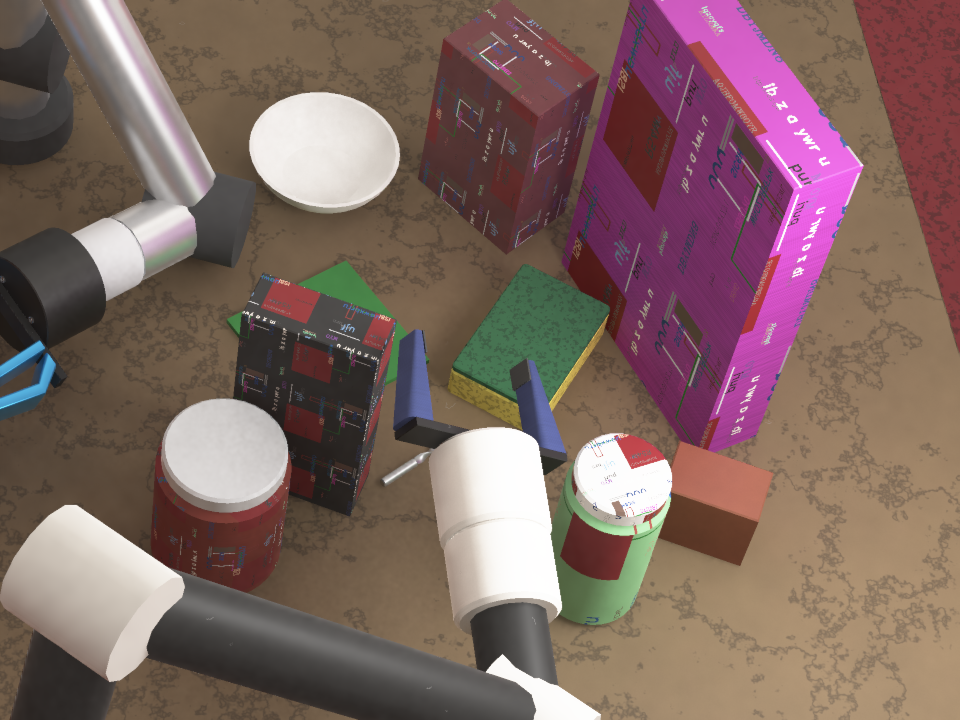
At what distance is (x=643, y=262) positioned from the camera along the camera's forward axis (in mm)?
1772

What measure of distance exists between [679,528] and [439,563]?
0.168 meters

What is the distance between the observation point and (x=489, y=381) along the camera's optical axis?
1778mm

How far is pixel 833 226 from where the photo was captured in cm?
162.5

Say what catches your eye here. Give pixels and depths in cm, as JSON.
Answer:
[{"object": "jar", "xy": [221, 493], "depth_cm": 159.0}]

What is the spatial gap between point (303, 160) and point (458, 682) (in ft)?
1.988

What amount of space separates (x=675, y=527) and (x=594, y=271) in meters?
0.214

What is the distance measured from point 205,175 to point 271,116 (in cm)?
13.2

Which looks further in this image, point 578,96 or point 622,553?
point 578,96

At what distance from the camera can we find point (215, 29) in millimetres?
1983

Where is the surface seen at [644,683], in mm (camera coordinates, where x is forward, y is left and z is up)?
(1691, -110, -216)

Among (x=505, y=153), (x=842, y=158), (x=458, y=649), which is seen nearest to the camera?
(x=842, y=158)

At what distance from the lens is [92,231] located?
1.743 meters

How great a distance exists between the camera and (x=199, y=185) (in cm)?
178.0

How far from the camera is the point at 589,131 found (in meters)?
1.974

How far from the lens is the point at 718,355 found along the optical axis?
1718 mm

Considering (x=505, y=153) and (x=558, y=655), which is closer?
(x=558, y=655)

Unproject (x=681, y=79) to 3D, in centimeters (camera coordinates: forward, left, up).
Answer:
(164.1, -13.1, 18.2)
